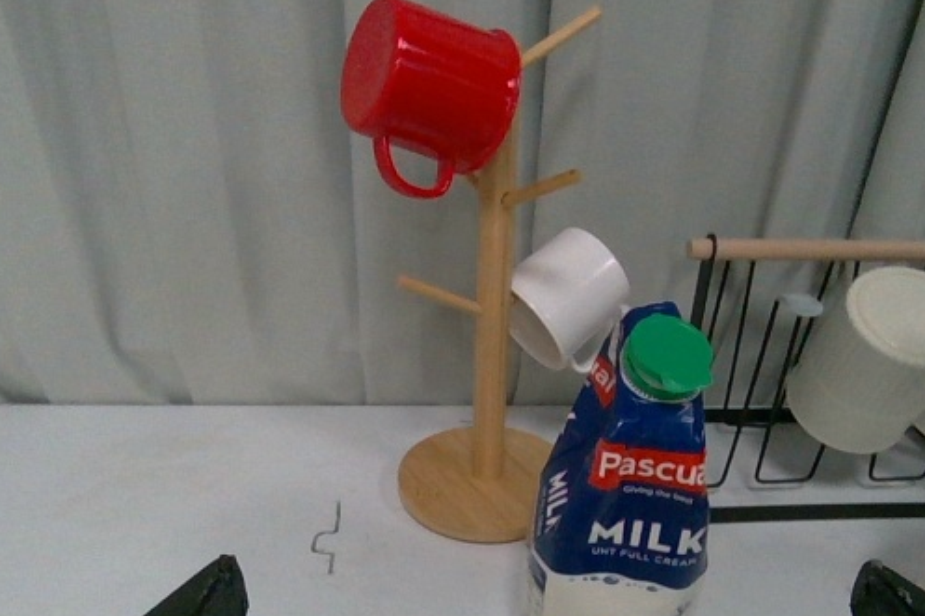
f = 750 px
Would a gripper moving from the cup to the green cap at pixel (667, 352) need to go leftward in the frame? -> no
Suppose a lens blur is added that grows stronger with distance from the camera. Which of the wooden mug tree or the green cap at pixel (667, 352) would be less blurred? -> the green cap
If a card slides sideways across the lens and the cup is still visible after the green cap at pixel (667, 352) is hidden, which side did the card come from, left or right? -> right
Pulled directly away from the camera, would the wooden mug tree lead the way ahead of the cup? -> yes
